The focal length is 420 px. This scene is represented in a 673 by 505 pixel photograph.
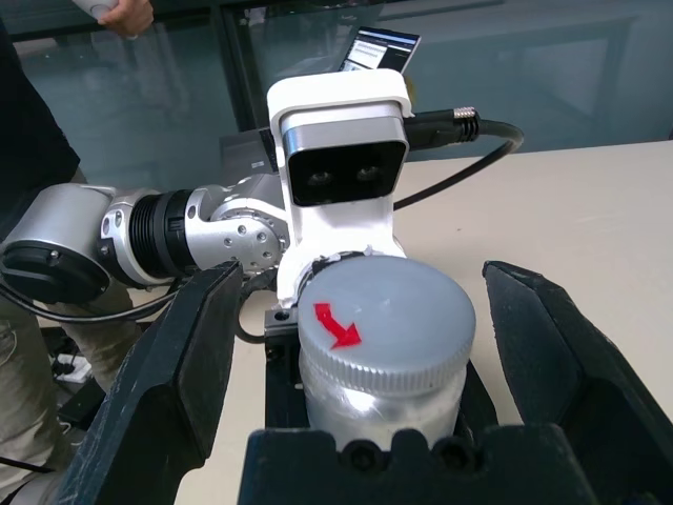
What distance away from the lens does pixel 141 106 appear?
1.051 meters

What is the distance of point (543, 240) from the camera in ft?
1.499

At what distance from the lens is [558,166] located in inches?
24.11

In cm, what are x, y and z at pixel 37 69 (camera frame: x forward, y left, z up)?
(97.9, 69.3, 44.1)

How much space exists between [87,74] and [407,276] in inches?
45.43

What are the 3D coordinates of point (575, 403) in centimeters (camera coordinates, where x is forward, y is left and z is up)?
(7.8, -4.8, -2.9)

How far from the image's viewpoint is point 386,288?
0.384ft

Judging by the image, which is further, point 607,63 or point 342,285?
point 607,63

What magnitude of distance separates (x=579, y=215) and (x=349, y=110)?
446 mm

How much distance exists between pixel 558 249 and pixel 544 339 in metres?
0.401

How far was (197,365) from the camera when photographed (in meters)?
0.087

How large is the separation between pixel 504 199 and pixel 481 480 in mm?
548

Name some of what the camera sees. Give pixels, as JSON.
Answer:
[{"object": "person", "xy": [32, 125]}]

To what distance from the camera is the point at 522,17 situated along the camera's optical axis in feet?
2.977

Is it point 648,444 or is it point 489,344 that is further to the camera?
point 489,344

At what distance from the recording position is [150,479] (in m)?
0.072

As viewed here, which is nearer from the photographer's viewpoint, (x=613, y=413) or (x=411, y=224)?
(x=613, y=413)

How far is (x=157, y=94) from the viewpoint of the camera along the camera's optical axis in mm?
1034
